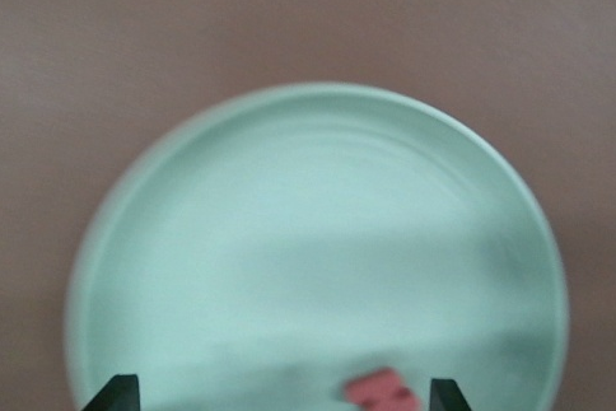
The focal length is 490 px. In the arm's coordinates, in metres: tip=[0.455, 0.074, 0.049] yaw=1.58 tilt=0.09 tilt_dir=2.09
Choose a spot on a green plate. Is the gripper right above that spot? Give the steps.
Green plate: pixel (320, 234)
Where the gripper would land: (285, 339)
Offset right in the image ≈ 0.015 m
Offset up in the image ≈ 0.046 m
Image right, in the arm's axes = (cos(yaw), sin(yaw)) = (cos(1.58), sin(1.58)) = (-0.009, 1.000)
Image up, in the arm's axes = (-sin(yaw), cos(yaw)) = (-1.000, -0.009)
Move = offset right × image right + offset up × image up = 0.015 × (-0.009, 1.000) + 0.046 × (-1.000, -0.009) = (-0.046, 0.015) m
Goal = tip + move = (0.455, 0.074) + (-0.046, 0.015) = (0.409, 0.089) m
Length of the move = √((-0.046)² + 0.015²) = 0.048 m
Lined up (within 0.02 m)? 0.048 ≥ 0.02, so no
